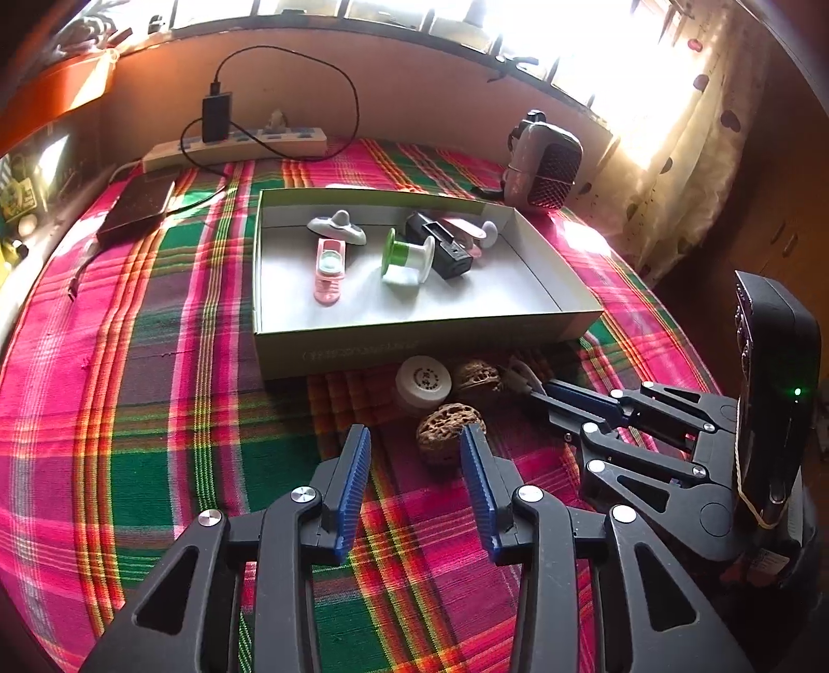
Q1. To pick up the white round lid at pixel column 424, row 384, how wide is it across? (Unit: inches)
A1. 1.0 inches

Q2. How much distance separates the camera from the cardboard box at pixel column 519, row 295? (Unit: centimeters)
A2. 25.3 centimeters

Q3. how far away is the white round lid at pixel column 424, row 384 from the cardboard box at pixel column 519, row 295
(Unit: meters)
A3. 0.145 meters

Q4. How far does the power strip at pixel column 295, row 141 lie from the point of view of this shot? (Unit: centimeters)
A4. 32.1 centimeters

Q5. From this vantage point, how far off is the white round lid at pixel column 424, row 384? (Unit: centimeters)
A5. 15.1 centimeters

